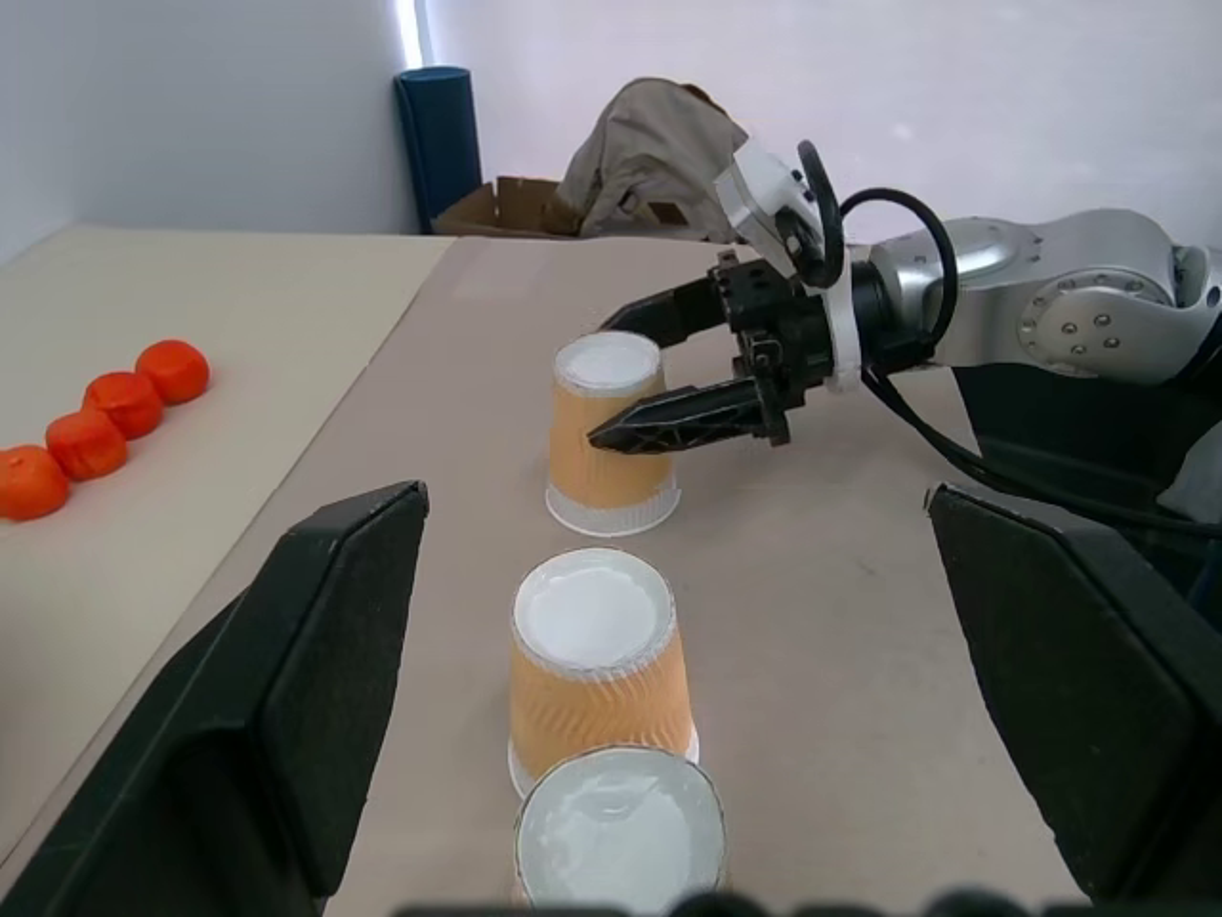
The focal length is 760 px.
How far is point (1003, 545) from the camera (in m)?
0.080
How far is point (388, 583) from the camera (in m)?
0.086
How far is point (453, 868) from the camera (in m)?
0.253
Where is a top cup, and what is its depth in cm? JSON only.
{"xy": [604, 495], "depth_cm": 36.4}
